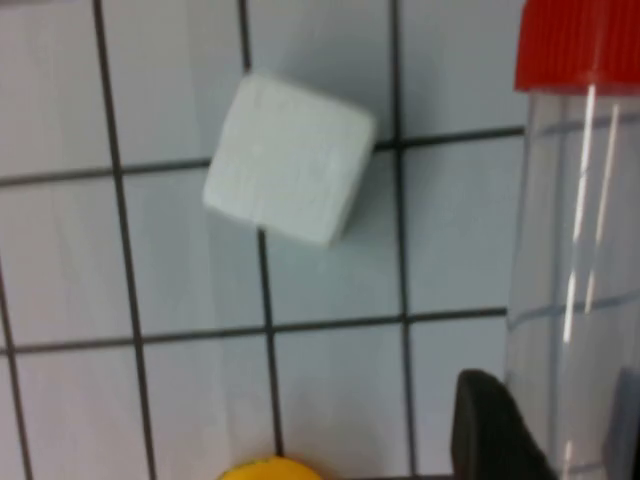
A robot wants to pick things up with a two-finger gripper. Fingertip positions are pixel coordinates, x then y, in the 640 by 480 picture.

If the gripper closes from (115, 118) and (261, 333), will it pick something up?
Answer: No

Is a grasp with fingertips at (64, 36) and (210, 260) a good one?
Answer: No

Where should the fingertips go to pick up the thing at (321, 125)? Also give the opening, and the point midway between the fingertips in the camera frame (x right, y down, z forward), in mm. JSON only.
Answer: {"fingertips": [[191, 122], [393, 200]], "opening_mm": 65, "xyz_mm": [-6, -25, 180]}

